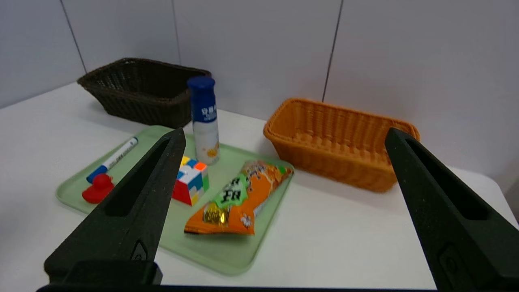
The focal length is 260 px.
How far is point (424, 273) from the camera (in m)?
0.376
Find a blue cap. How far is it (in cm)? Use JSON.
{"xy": [101, 169], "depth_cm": 47.0}
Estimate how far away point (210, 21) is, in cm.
61.8
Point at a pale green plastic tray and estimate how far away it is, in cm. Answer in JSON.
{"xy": [224, 252], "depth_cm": 38.9}
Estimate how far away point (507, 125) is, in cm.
50.5
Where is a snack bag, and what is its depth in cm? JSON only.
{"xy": [228, 214], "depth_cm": 37.2}
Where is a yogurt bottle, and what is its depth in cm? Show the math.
Position in the image: (200, 83)
Edge pixels: (192, 121), (216, 119)
Span in the image = √((216 - 192)² + (121 - 119)²) = 24 px
Real span ≈ 4.4 cm
Depth = focal length × real span / span in the image = 260 × 4.4 / 24 = 47.7 cm
